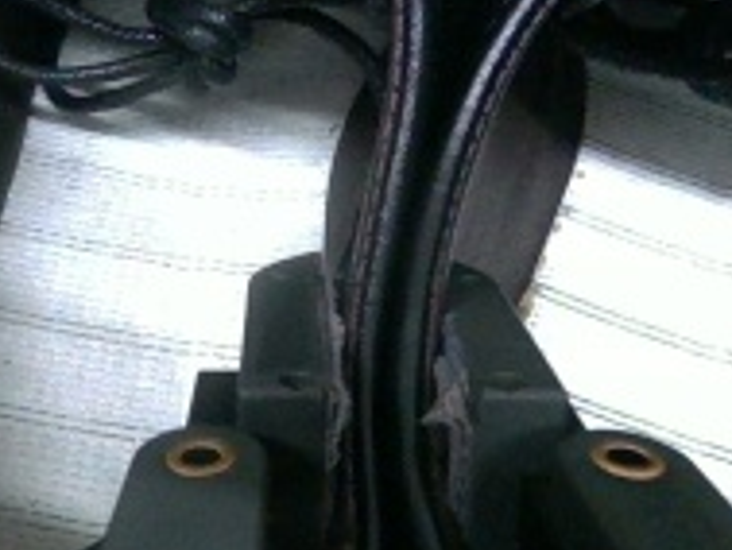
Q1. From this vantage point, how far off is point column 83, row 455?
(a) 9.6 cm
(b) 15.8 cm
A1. b

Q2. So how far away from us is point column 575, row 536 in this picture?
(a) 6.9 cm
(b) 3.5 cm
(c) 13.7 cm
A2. a

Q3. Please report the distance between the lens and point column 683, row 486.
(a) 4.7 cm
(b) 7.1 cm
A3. b

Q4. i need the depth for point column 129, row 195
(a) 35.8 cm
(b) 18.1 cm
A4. b

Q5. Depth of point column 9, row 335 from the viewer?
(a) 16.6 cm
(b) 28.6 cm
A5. a

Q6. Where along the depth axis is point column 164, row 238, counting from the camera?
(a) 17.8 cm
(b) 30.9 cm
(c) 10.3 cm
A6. a

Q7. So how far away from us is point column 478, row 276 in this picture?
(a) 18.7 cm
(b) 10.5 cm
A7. b

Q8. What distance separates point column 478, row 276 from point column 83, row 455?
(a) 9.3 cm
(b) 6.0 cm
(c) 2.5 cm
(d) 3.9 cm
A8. a

